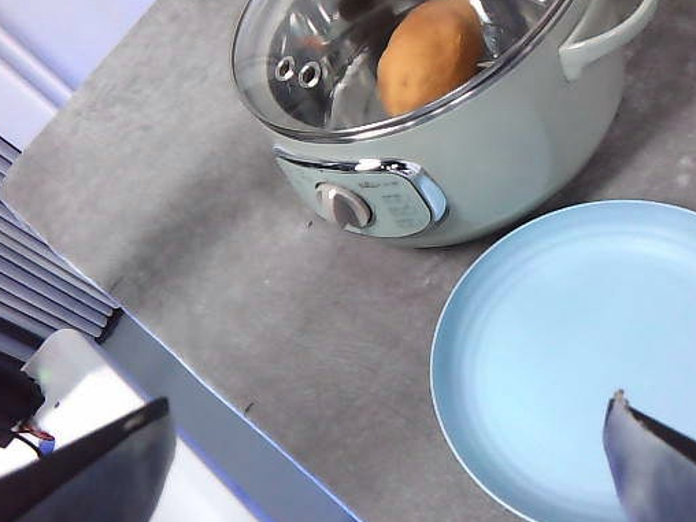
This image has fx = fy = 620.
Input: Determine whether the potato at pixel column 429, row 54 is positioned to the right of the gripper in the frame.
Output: yes
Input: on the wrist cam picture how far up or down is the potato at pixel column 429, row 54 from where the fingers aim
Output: up: 7.3cm
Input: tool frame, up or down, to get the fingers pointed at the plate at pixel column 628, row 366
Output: down
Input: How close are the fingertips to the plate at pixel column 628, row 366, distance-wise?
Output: 26.0cm
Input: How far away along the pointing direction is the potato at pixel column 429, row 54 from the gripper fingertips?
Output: 31.4cm
